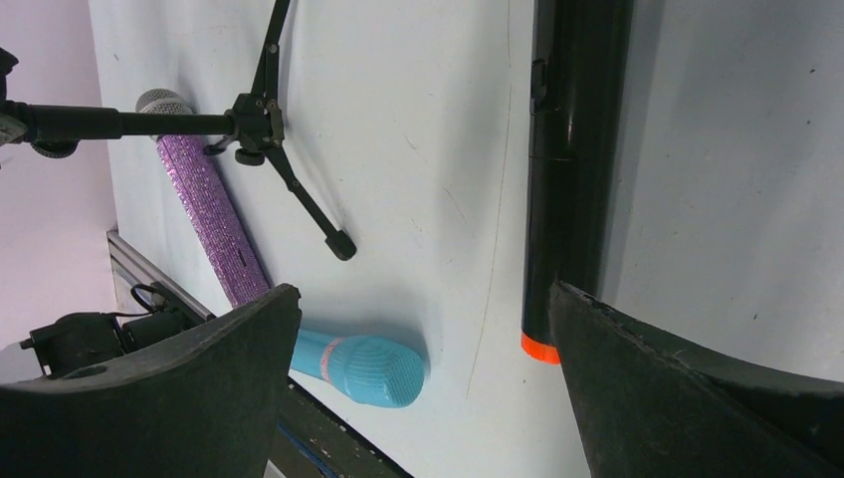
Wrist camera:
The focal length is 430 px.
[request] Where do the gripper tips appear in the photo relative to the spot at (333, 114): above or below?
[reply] The gripper tips appear below the spot at (333, 114) in the photo.
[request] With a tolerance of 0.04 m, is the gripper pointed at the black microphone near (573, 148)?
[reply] No
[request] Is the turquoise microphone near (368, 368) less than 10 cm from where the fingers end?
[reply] No
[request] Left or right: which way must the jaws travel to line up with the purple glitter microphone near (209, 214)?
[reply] Left, as far as I can tell.
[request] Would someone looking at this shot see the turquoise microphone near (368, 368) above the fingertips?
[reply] No.
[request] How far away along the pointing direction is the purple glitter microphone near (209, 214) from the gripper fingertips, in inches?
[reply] The purple glitter microphone near (209, 214): 7.2 in.
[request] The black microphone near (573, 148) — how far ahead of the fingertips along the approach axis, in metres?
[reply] About 0.054 m, forward only.
